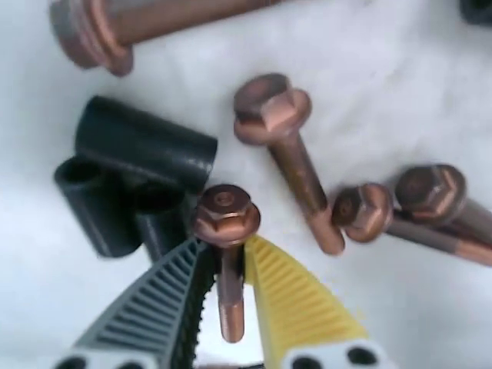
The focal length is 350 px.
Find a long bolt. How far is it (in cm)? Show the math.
Pixel: (431, 191)
Edge pixels: (440, 225), (457, 169)
Size in pixels = √((457 - 440)² + (225 - 169)²) = 59 px
Physical size ≈ 1.8 cm
Depth = focal length · physical size / size in pixels = 350 · 1.8 / 59 = 10.7 cm
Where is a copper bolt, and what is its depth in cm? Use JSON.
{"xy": [272, 109], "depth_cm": 8.9}
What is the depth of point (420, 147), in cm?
10.7
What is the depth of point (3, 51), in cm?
9.4
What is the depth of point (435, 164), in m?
0.11
